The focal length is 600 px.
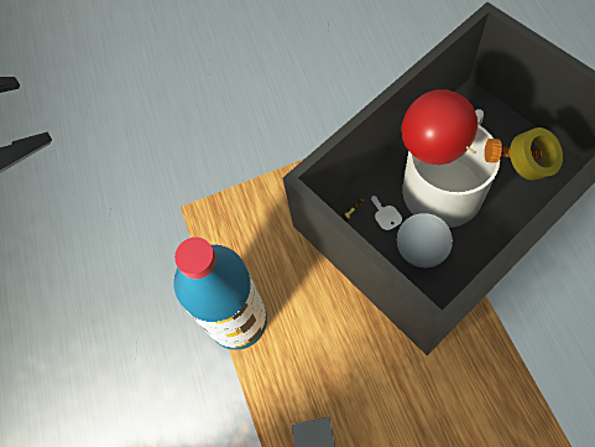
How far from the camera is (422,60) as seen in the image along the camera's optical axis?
2.013 feet

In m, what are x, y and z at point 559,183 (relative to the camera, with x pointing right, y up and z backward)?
(0.294, 0.045, -0.674)

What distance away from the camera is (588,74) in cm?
59.1

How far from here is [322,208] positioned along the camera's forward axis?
1.828ft

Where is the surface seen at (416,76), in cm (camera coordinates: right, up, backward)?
(12.2, 15.1, -60.9)

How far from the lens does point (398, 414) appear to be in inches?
23.50

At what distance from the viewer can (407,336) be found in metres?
0.62

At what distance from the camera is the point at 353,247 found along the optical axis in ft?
1.80

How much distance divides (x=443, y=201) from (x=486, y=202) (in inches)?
3.66

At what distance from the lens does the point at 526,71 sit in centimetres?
65.1

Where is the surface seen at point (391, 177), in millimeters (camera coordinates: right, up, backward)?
(109, 54, -694)

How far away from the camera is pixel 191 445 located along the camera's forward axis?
0.60 meters

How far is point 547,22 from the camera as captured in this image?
2.514ft
